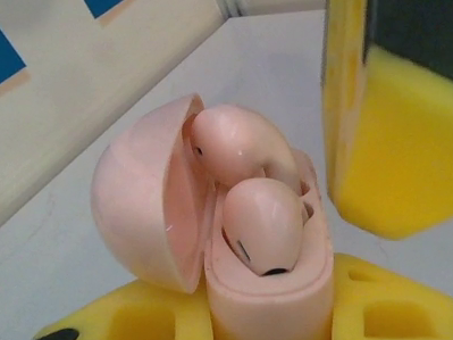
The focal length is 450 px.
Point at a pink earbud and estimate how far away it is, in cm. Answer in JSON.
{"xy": [263, 213], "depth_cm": 6.9}
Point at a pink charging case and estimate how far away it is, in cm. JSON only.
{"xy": [156, 201], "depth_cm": 6.8}
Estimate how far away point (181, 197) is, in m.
0.073
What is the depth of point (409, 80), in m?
0.061
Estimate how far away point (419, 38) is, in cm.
6.1
